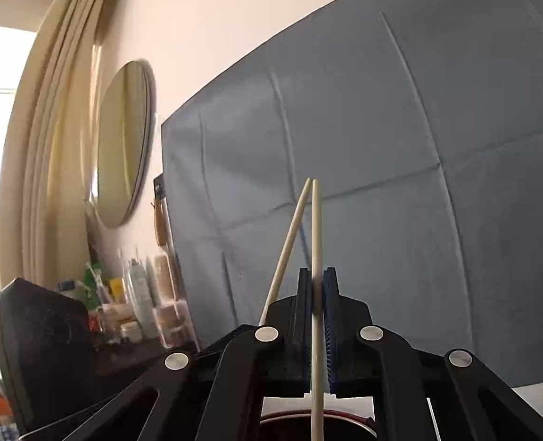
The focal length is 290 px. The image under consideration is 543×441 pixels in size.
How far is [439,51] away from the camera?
0.266 metres

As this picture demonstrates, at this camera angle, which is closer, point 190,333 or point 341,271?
point 341,271

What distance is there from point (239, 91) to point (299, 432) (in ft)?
1.671

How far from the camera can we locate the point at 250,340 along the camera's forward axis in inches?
3.18

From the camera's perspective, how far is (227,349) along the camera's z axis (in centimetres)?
7.7

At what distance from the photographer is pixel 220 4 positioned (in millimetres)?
534

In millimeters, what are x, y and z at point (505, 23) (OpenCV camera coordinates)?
(273, -238, 199)

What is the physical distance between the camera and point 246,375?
0.219 feet

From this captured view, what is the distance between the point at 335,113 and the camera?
36.8cm

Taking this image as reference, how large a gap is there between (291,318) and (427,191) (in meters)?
0.271

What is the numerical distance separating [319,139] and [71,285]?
3.302 ft

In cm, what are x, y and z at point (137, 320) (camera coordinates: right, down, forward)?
(-39.3, 28.8, 74.0)

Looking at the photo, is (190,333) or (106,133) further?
(106,133)

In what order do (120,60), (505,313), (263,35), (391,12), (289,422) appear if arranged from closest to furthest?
(289,422) < (505,313) < (391,12) < (263,35) < (120,60)

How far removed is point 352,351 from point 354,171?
30.8 cm

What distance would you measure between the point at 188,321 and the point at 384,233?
515 millimetres

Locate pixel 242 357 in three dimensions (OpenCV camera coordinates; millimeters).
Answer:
(-9, 37, 73)

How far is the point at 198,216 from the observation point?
583 millimetres

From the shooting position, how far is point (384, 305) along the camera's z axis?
0.338m

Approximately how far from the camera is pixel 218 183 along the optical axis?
53.5cm

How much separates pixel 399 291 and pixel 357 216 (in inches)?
4.27

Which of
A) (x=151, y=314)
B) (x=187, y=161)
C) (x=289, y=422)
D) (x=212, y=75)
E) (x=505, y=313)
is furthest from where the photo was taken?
(x=151, y=314)

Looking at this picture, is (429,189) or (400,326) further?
(400,326)
